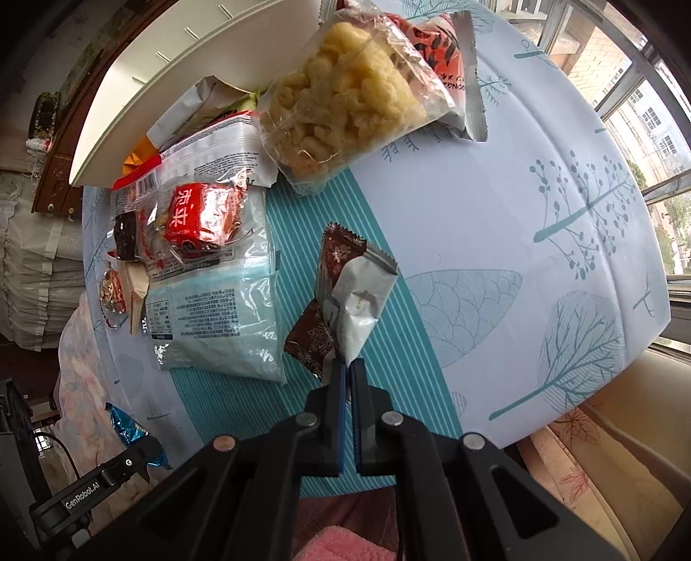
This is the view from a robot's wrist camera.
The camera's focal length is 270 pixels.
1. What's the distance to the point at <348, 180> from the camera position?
approx. 156 mm
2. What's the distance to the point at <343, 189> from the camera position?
approx. 157 mm
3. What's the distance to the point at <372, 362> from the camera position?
approx. 160 mm
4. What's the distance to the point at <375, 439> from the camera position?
approx. 72 mm
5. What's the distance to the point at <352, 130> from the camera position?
approx. 98 mm
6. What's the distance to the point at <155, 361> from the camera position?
approx. 217 mm
